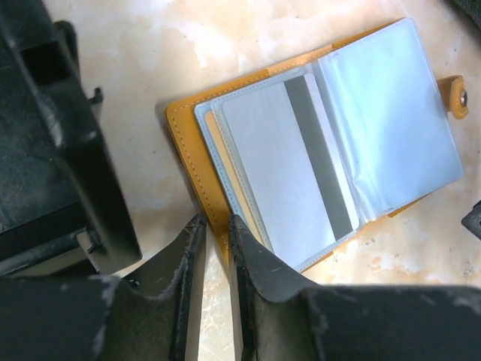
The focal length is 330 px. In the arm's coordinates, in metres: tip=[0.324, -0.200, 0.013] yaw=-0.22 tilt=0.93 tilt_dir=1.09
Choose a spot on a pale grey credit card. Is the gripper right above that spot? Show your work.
Pale grey credit card: pixel (282, 173)
Going straight down, the gripper lands at: (215, 222)
Gap right in the picture ≈ 0.033 m
Gap up in the picture ≈ 0.024 m
Picture right, in the arm's axes = (cos(yaw), sin(yaw)) = (cos(-0.22), sin(-0.22)) = (0.976, -0.218)
Picture up, in the arm's axes = (-sin(yaw), cos(yaw)) = (0.218, 0.976)
Move = gap right * picture right + gap up * picture up = 0.033 * (0.976, -0.218) + 0.024 * (0.218, 0.976) = (0.037, 0.016) m
New position = tip + move = (0.324, -0.200) + (0.037, 0.016) = (0.361, -0.184) m
Distance to move = sqrt(0.037^2 + 0.016^2) = 0.040 m
Lined up (within 0.02 m)? 0.040 >= 0.02, so no
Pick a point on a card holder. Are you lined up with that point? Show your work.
Card holder: pixel (188, 143)
Going straight down, the gripper lands at: (215, 222)
Gap right in the picture ≈ -0.013 m
Gap up in the picture ≈ 0.036 m
Picture right, in the arm's axes = (cos(yaw), sin(yaw)) = (cos(-0.22), sin(-0.22)) = (0.976, -0.218)
Picture up, in the arm's axes = (-sin(yaw), cos(yaw)) = (0.218, 0.976)
Move = gap right * picture right + gap up * picture up = -0.013 * (0.976, -0.218) + 0.036 * (0.218, 0.976) = (-0.005, 0.038) m
New position = tip + move = (0.324, -0.200) + (-0.005, 0.038) = (0.319, -0.162) m
Distance to move = sqrt((-0.005)^2 + 0.038^2) = 0.038 m
Lined up (within 0.02 m)? 0.038 >= 0.02, so no
